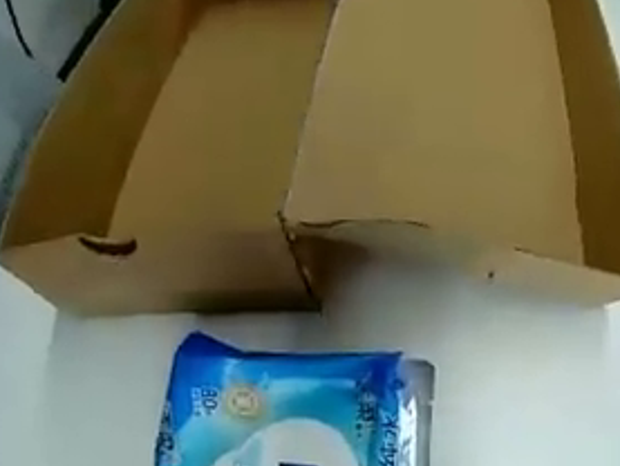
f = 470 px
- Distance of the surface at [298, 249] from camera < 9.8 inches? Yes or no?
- Yes.
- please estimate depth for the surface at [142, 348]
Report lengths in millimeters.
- Around 254 millimeters.
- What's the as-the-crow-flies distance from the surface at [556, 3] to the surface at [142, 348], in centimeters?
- Around 36.1 centimeters.
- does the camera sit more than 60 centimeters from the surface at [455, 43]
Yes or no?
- No.
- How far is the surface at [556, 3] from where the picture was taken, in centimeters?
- Around 30.0 centimeters.
